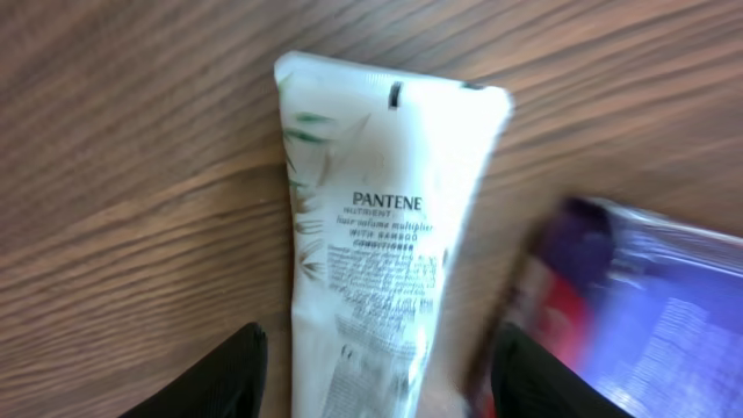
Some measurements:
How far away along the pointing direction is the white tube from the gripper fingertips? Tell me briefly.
About 42 mm along the axis.
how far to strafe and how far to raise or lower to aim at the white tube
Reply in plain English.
Needs 6 mm right and 43 mm up to point at the white tube.
